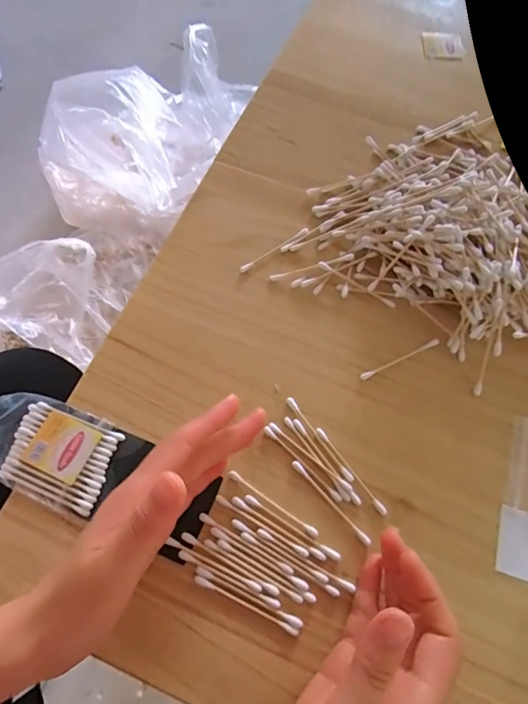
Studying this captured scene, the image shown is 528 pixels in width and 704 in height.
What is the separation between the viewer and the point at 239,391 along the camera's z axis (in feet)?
1.04

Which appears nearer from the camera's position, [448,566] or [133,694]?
[448,566]

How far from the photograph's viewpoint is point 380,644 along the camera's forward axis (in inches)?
7.31

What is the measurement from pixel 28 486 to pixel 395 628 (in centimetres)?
24.6

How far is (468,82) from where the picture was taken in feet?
1.44

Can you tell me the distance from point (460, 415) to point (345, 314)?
0.377 feet

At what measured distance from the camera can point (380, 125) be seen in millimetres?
416

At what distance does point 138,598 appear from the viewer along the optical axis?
0.26m

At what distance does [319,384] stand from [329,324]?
5.1cm

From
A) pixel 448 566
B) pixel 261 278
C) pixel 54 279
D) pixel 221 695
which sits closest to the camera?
pixel 221 695

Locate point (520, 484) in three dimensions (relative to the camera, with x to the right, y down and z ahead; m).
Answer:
(0.179, 0.093, 0.293)

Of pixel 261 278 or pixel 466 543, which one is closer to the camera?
pixel 466 543

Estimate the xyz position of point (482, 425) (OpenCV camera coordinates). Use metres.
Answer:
(0.161, 0.054, 0.309)

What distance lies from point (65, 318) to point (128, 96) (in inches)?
15.15

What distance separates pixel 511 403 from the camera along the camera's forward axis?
0.31m

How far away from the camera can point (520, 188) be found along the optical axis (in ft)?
1.21

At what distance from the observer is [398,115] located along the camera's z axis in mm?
421

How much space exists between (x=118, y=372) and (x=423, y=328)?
0.24m

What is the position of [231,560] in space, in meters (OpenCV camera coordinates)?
(-0.021, 0.136, 0.273)

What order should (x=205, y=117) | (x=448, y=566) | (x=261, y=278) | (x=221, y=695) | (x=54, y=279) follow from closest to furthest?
1. (x=221, y=695)
2. (x=448, y=566)
3. (x=261, y=278)
4. (x=54, y=279)
5. (x=205, y=117)

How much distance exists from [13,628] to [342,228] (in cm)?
34.1

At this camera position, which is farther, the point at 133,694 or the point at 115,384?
the point at 133,694

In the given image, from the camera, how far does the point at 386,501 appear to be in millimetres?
289
